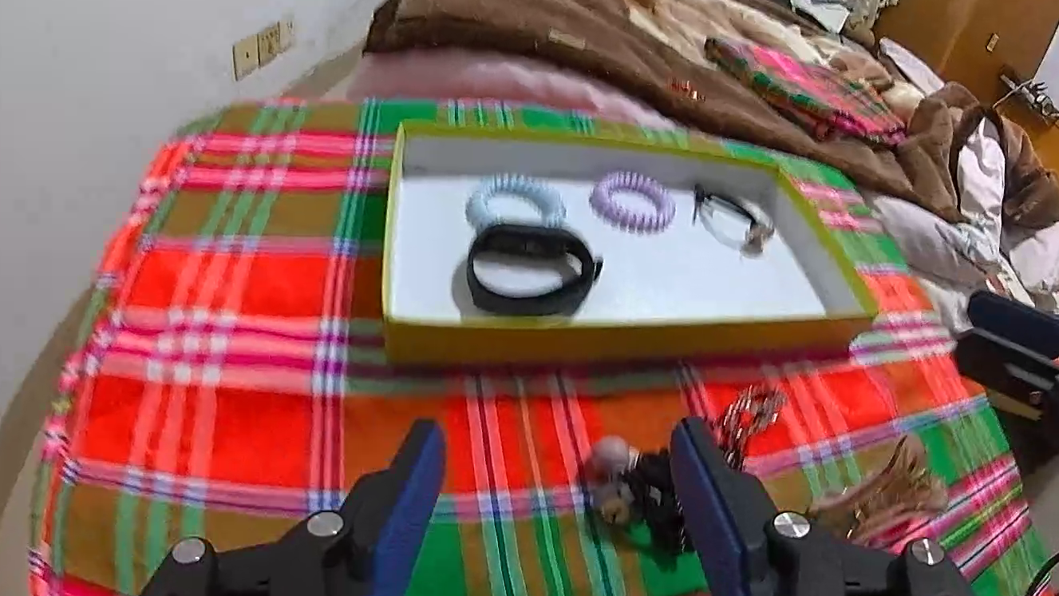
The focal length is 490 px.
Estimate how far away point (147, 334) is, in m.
0.173
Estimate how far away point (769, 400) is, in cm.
22.6
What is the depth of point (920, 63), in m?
1.382
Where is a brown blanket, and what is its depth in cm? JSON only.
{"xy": [604, 9], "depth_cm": 61.4}
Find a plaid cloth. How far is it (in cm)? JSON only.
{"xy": [232, 387], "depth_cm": 17.2}
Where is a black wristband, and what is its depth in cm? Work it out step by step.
Pixel: (543, 244)
Edge pixels: (466, 269), (600, 269)
Span in pixels = 600 - 466 = 134 px
Actual span ~ 6.8 cm
Distance from the camera = focal length * actual span / span in pixels = 490 * 6.8 / 134 = 24.9 cm
